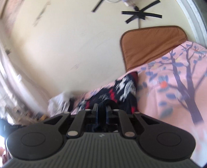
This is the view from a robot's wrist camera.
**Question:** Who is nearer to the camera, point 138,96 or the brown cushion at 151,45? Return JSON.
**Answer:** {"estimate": "point 138,96"}

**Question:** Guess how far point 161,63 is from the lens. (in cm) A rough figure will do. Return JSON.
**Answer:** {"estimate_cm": 34}

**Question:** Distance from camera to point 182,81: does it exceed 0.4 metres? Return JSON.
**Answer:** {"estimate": false}

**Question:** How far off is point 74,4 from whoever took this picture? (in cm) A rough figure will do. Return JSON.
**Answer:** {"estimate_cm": 39}

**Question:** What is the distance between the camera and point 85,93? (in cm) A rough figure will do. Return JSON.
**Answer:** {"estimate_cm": 68}

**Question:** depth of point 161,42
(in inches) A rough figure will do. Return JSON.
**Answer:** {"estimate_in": 13}

